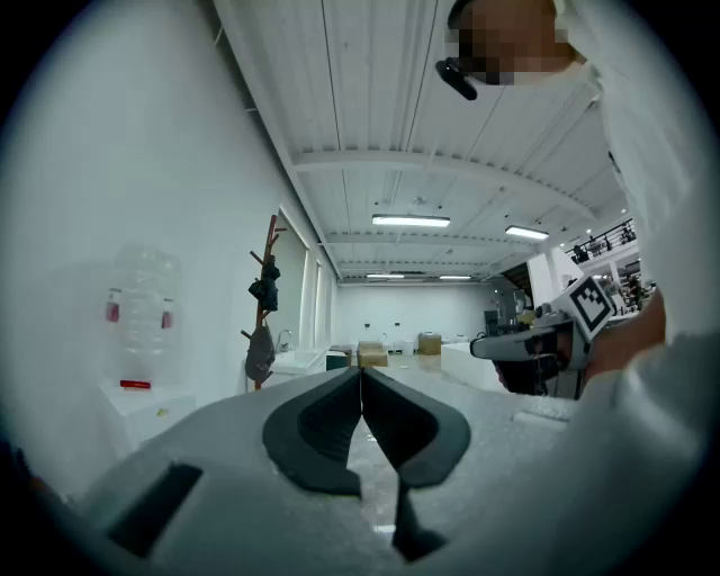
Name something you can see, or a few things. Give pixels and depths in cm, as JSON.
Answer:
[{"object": "coat stand", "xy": [270, 264], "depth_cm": 79.8}]

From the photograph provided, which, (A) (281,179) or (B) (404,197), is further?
(B) (404,197)

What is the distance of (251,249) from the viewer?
1269 millimetres

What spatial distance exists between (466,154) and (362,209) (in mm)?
1669

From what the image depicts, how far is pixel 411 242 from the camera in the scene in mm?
3434

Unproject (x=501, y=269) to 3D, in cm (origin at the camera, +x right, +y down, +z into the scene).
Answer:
(438.2, -51.0, 439.2)

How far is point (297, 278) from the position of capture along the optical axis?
111.62 inches

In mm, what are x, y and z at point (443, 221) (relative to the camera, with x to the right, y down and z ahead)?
(1214, -945, 2242)

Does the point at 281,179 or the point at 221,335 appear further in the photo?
the point at 281,179

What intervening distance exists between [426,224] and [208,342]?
274.3cm

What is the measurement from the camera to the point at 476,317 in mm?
5084

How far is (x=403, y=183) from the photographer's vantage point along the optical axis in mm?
2029

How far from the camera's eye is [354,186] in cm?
210.7

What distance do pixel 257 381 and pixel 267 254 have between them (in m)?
0.656

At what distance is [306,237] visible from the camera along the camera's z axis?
2.888 metres

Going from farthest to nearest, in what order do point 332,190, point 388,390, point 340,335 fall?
point 340,335 > point 332,190 > point 388,390

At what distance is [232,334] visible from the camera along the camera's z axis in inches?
40.56

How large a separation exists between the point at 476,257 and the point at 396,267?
2.326 metres
